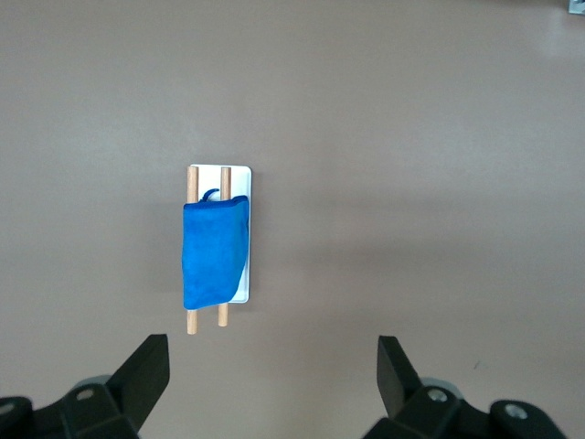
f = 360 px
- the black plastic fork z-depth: Black plastic fork not found
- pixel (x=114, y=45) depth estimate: 56.8 cm
